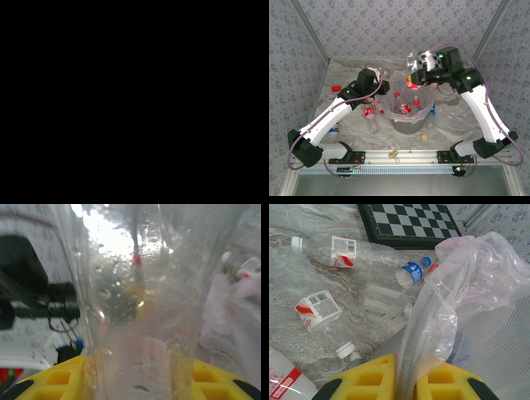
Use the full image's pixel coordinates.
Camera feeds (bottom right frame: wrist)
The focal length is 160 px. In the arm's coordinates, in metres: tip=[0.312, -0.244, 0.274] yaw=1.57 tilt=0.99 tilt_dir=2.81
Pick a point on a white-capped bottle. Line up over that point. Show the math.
White-capped bottle: pixel (344, 249)
Going straight down, the gripper lands at: (403, 362)
Gap right in the image ~ -0.045 m
Gap up in the image ~ 0.236 m
Image right, in the arm's axes = (cos(yaw), sin(yaw)) = (cos(1.57), sin(1.57)) = (0.001, 1.000)
Image up, in the arm's axes = (-sin(yaw), cos(yaw)) = (-1.000, 0.001)
Move = gap right * image right + gap up * image up = -0.045 * (0.001, 1.000) + 0.236 * (-1.000, 0.001) = (-0.236, -0.045) m
Target = tip + move = (0.312, -0.244) + (-0.236, -0.045) = (0.076, -0.289) m
Distance to move = sqrt((-0.236)**2 + (-0.045)**2) = 0.240 m
Lined up to begin with (within 0.02 m)? 0.240 >= 0.02, so no
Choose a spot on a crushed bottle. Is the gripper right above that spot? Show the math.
Crushed bottle: pixel (315, 311)
Going straight down, the gripper lands at: (403, 362)
Gap right in the image ~ -0.068 m
Gap up in the image ~ 0.094 m
Image right, in the arm's axes = (cos(yaw), sin(yaw)) = (cos(1.57), sin(1.57)) = (0.001, 1.000)
Image up, in the arm's axes = (-sin(yaw), cos(yaw)) = (-1.000, 0.001)
Move = gap right * image right + gap up * image up = -0.068 * (0.001, 1.000) + 0.094 * (-1.000, 0.001) = (-0.094, -0.068) m
Target = tip + move = (0.312, -0.244) + (-0.094, -0.068) = (0.218, -0.312) m
Distance to move = sqrt((-0.094)**2 + (-0.068)**2) = 0.116 m
Lined up (within 0.02 m)? 0.116 >= 0.02, so no
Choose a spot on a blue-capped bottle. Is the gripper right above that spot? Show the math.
Blue-capped bottle: pixel (412, 274)
Going straight down, the gripper lands at: (403, 362)
Gap right in the image ~ 0.118 m
Gap up in the image ~ 0.225 m
Image right, in the arm's axes = (cos(yaw), sin(yaw)) = (cos(1.57), sin(1.57)) = (0.001, 1.000)
Image up, in the arm's axes = (-sin(yaw), cos(yaw)) = (-1.000, 0.001)
Move = gap right * image right + gap up * image up = 0.118 * (0.001, 1.000) + 0.225 * (-1.000, 0.001) = (-0.225, 0.118) m
Target = tip + move = (0.312, -0.244) + (-0.225, 0.118) = (0.087, -0.126) m
Distance to move = sqrt((-0.225)**2 + 0.118**2) = 0.254 m
Lined up (within 0.02 m)? 0.254 >= 0.02, so no
